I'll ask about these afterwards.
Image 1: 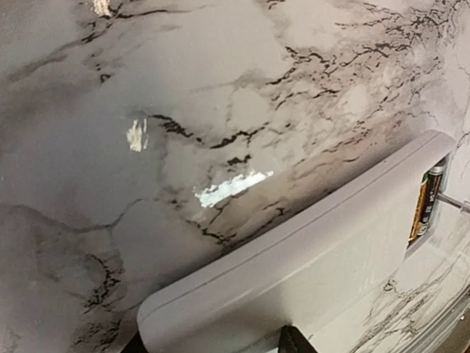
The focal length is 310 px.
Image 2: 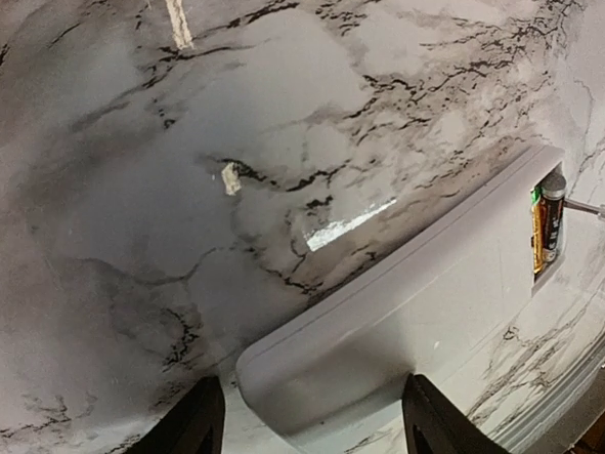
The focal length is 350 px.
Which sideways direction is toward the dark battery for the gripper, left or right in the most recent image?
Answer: right
